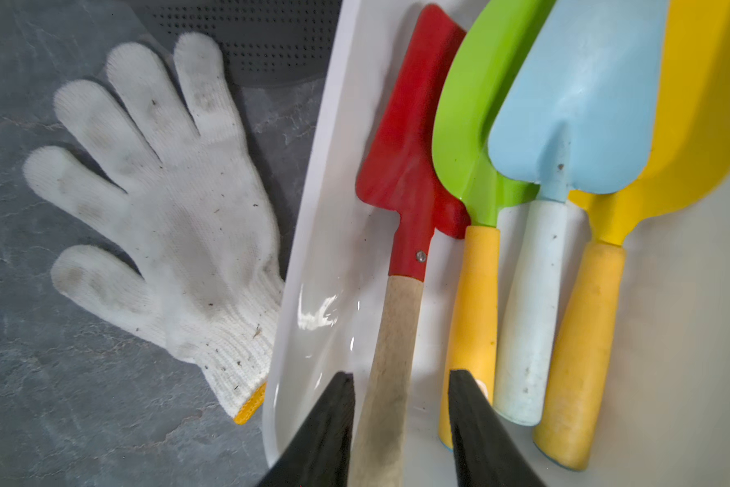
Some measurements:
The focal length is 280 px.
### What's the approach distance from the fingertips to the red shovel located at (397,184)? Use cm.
About 6.3 centimeters

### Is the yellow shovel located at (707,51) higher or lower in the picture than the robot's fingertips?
Higher

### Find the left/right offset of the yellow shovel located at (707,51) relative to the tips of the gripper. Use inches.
Right 4.7 inches

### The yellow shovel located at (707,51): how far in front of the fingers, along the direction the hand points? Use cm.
About 6.2 centimeters

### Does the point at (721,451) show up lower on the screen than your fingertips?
Yes

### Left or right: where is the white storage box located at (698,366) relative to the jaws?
Right

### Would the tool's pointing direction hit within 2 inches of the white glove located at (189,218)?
No

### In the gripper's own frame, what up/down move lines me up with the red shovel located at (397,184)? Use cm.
Up 4.8 centimeters

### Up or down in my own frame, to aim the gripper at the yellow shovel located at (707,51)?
Up

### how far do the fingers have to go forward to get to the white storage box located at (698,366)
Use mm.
About 5 millimeters

